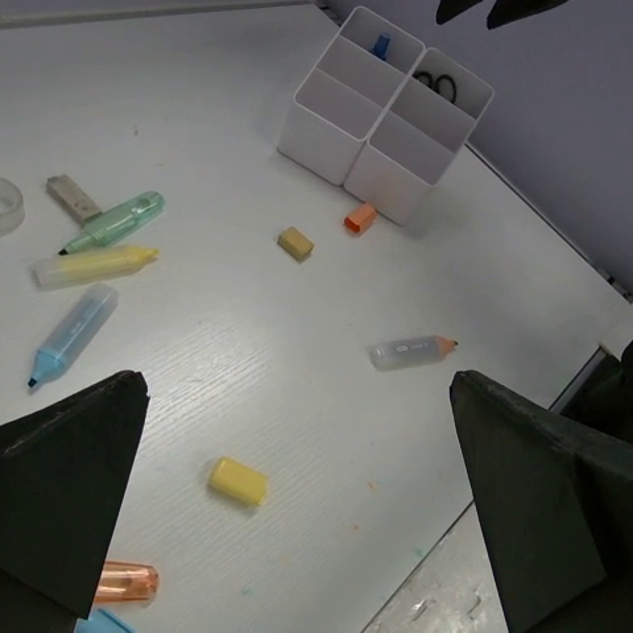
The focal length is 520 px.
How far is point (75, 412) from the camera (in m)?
0.110
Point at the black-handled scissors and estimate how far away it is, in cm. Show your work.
Position in the image: (423, 78)
Edge pixels: (423, 71), (457, 93)
Size in pixels = √((457 - 423)² + (93 - 71)²) = 40 px
Real size ≈ 4.8 cm
Distance = focal length × real size / size in pixels = 520 × 4.8 / 40 = 62.4 cm
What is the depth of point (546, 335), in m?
0.610
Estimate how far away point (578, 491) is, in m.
0.079
